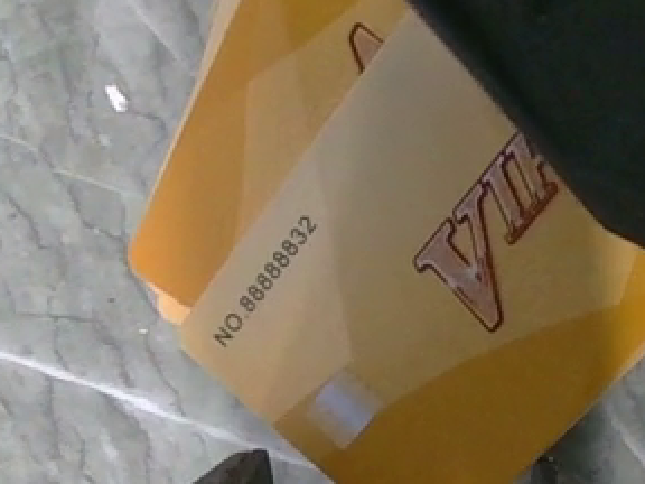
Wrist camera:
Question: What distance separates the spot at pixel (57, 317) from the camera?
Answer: about 173 mm

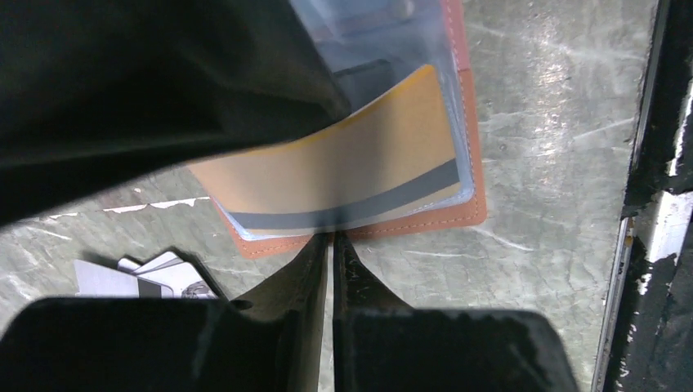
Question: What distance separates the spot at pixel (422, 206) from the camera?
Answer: about 128 mm

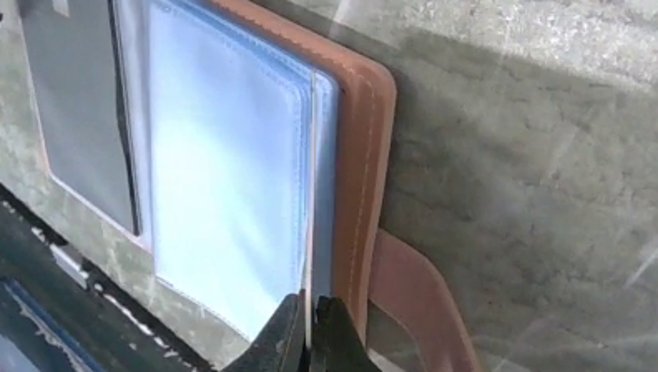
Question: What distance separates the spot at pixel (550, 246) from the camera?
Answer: about 136 mm

